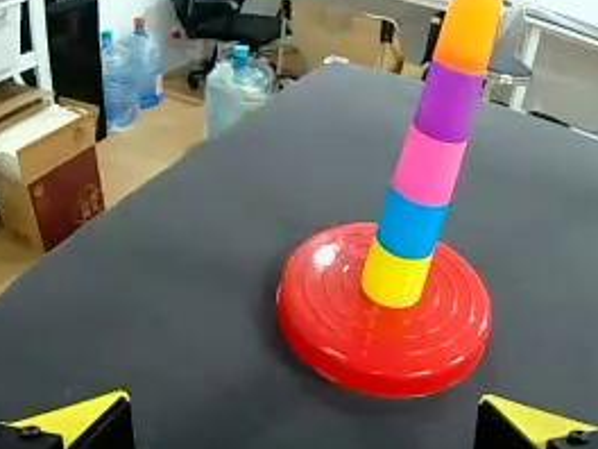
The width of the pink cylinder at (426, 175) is 39 mm.
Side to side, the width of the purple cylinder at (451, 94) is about 35 mm.
